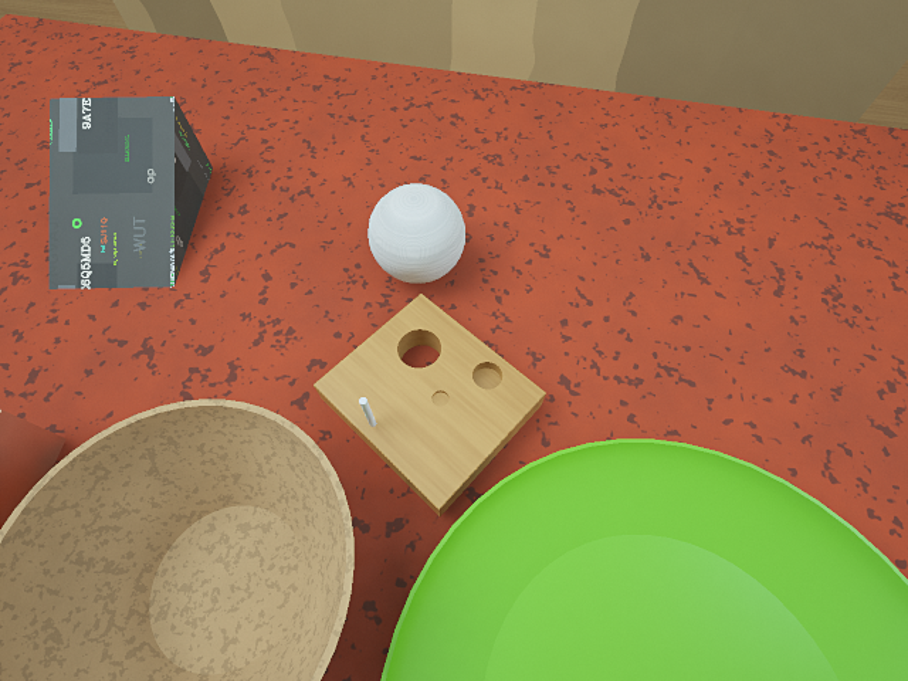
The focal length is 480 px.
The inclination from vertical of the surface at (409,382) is 90 deg.
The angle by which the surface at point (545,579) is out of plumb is 89 deg.
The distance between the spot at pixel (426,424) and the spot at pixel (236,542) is 12.1 centimetres.
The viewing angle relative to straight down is 30 deg.
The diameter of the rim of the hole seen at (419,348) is 2.8 centimetres.
